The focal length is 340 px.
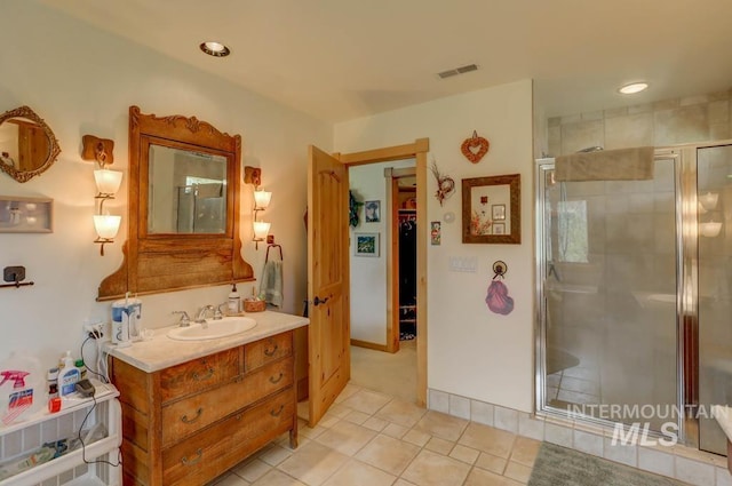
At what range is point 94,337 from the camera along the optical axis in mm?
1812

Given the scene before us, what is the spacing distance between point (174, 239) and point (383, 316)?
275cm

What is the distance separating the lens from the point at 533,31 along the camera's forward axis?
1896 mm

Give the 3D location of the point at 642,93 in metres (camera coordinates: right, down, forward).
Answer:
(2.17, -1.18, 2.71)

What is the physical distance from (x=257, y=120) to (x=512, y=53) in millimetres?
1878

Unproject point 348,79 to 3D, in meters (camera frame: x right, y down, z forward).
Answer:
(-0.13, -1.18, 2.49)

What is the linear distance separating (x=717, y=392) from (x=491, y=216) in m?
1.72

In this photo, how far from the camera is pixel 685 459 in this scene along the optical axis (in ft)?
6.64

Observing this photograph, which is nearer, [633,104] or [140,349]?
[140,349]

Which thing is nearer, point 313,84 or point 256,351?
point 256,351

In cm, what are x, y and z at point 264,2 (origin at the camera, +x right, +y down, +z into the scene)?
(-49, -116, 167)

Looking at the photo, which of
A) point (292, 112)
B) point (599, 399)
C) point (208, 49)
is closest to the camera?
point (208, 49)

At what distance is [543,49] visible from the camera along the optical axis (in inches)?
82.0

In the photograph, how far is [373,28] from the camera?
1.87 m

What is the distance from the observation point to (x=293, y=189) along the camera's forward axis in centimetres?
303

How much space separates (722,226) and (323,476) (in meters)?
2.85

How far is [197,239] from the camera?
7.61 ft

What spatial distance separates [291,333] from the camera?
231cm

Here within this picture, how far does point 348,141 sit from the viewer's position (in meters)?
3.39

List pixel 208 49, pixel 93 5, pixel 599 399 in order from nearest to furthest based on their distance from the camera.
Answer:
pixel 93 5, pixel 208 49, pixel 599 399

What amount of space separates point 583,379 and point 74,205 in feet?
11.4

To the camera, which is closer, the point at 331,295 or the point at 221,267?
the point at 221,267

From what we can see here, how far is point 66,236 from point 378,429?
2315 millimetres
